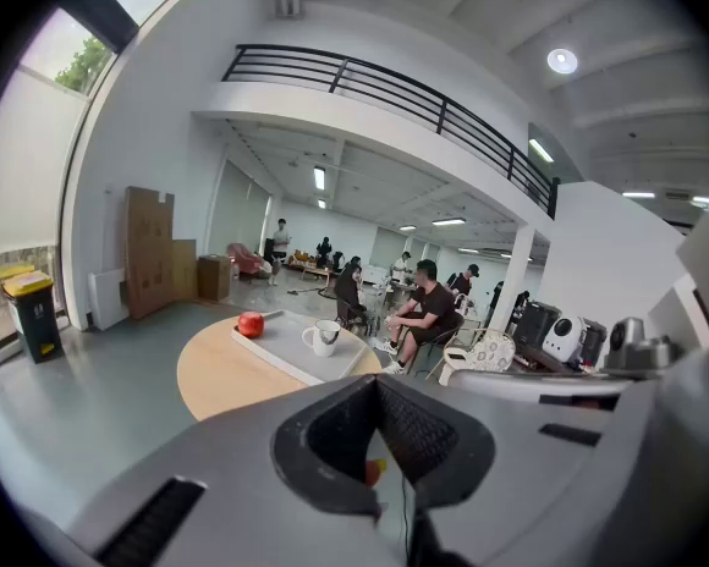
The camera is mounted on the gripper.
How far back from the lens is the point at column 462, row 258? A rough figure will do. Don't use digits. five hundred eighty-two centimetres
Find the distance between the point at column 226, row 259 and the point at column 216, row 351. A rough figure will do. Don't use digits. three hundred thirteen centimetres
Depth to the point at column 493, row 186, please. A rough figure will do. Don't use digits. two hundred twenty centimetres
What's the distance to the point at column 242, row 306 from the camera position? A rough figure will do. Don't use digits. two hundred ninety-five centimetres
